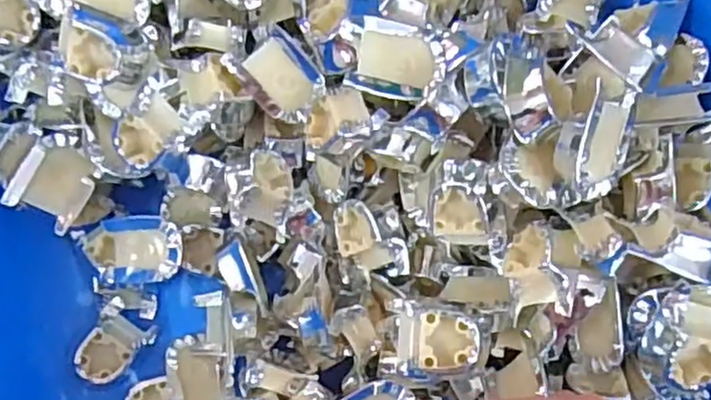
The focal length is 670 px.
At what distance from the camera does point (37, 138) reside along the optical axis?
40.0 centimetres

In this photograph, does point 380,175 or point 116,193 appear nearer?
point 380,175

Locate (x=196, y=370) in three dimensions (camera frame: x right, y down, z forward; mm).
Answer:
(-98, 106, 423)

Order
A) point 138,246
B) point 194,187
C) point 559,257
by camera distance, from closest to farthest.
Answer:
1. point 559,257
2. point 194,187
3. point 138,246

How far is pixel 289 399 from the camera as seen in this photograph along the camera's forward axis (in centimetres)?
39.0

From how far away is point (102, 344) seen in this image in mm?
425

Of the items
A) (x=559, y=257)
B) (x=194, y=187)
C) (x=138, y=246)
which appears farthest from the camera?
(x=138, y=246)

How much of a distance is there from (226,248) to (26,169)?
12.2 cm

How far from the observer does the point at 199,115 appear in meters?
0.363

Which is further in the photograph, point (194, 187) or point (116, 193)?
point (116, 193)

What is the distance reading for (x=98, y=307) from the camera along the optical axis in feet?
1.460

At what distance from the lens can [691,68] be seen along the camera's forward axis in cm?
35.3

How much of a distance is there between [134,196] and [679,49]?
347 mm

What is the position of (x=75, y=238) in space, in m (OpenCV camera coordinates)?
(-0.180, 0.025, 0.442)

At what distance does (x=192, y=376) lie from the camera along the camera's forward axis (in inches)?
16.53

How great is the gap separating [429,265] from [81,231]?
0.228m

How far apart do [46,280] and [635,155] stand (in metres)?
0.357

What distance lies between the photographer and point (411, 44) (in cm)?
34.7

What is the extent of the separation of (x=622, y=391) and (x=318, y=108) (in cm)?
21.9

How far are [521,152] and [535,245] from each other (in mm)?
50

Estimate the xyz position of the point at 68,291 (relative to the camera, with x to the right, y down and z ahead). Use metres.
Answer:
(-0.181, 0.058, 0.436)

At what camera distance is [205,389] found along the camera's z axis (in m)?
0.421
